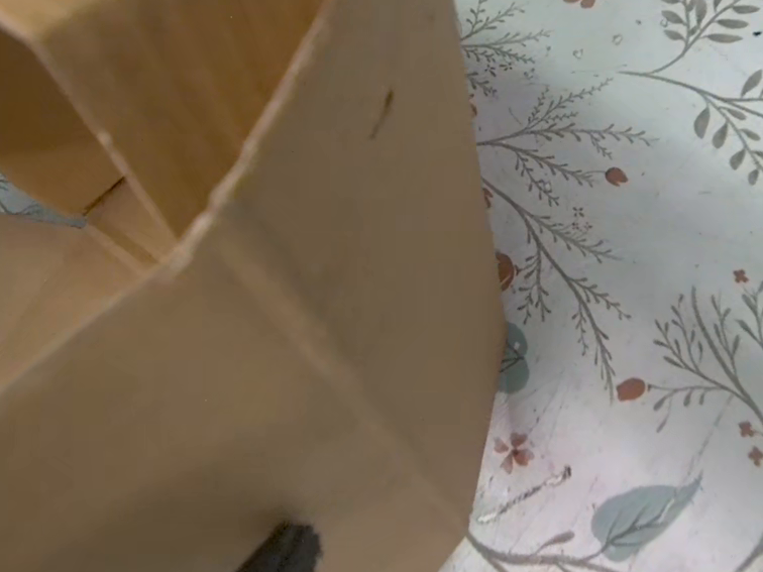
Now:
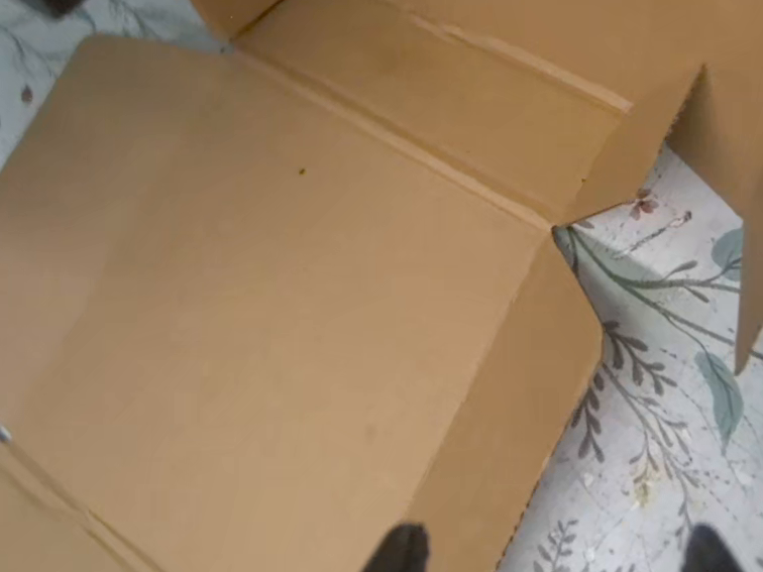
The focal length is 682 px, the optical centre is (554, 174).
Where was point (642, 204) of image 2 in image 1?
[512, 454]
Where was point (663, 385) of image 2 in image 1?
out of view
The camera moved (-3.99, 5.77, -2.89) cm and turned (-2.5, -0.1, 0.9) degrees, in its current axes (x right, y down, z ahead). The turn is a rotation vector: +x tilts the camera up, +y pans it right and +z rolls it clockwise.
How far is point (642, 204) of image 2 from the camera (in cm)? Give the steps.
In image 1: (512, 454)
Lens distortion: small, but non-square pixels can throw off triangulation
Depth ≈ 22.8 cm
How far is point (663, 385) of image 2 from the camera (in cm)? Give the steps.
In image 1: out of view, so can't triangulate
Depth ≈ 21.1 cm
